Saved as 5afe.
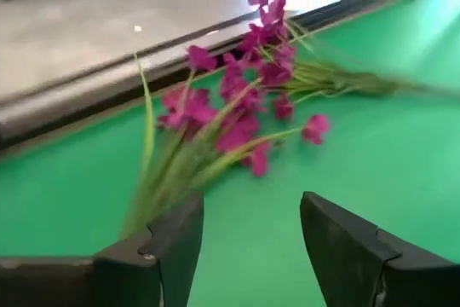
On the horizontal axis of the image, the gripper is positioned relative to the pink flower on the left.
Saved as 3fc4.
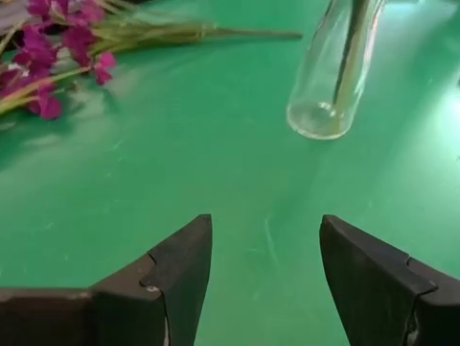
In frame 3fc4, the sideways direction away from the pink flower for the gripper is right.
